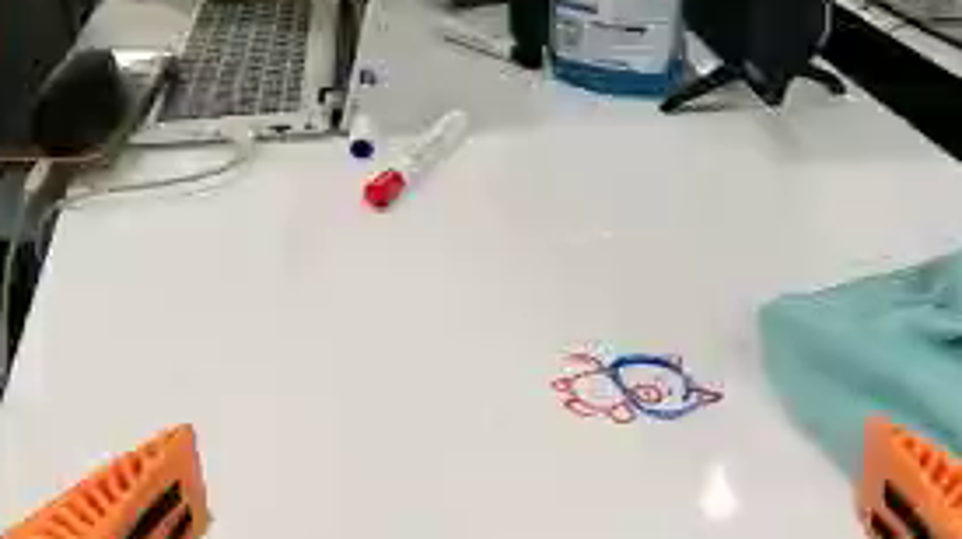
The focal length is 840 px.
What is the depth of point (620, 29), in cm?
63.8
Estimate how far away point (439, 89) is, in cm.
68.0
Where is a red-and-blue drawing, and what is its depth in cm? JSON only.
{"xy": [606, 386], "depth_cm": 41.3}
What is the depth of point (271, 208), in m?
0.538
